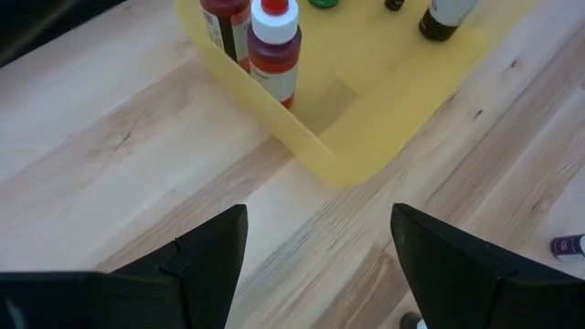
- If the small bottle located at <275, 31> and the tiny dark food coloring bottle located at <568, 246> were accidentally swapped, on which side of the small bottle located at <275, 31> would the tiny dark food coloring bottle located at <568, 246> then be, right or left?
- Left
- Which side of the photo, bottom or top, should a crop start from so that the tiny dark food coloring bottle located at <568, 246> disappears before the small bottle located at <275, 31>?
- Bottom
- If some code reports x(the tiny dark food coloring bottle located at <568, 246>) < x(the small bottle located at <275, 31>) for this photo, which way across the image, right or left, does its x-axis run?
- Left
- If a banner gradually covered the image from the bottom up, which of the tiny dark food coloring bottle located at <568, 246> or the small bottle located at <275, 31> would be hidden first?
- The tiny dark food coloring bottle
